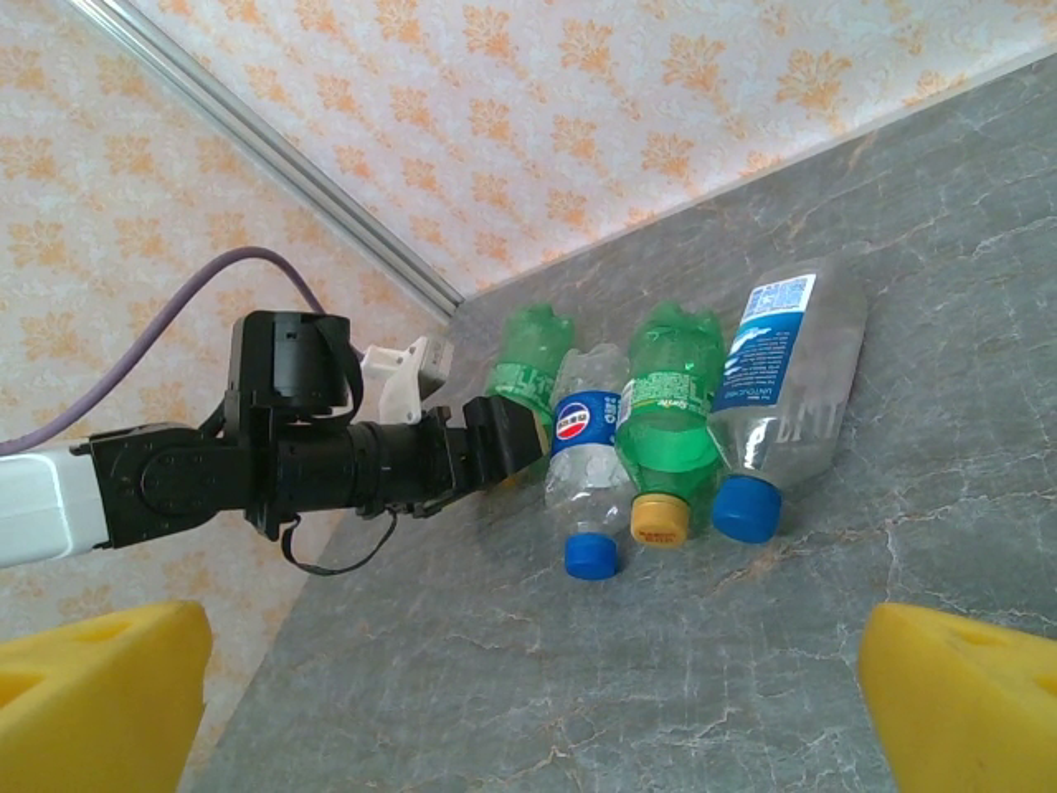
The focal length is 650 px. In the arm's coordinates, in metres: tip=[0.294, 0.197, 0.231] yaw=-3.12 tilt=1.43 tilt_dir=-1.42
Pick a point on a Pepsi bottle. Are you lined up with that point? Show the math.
Pepsi bottle: at (587, 455)
Where the gripper would land if lowered vertically: below the image
Offset right in the image ≈ -0.102 m
Offset up in the image ≈ 0.238 m
Image right, in the arm's axes = (cos(yaw), sin(yaw)) = (cos(-3.12), sin(-3.12)) = (-1.000, -0.022)
Image up, in the arm's axes = (-sin(yaw), cos(yaw)) = (0.022, -1.000)
Move = offset right · image right + offset up · image up = -0.102 · (-1.000, -0.022) + 0.238 · (0.022, -1.000) = (0.107, -0.236) m
Target = tip + move = (0.294, 0.197) + (0.107, -0.236) = (0.401, -0.039) m
Distance to move = √(0.107² + (-0.236)²) = 0.259 m
Lined up (within 0.02 m)? 0.259 ≥ 0.02, so no
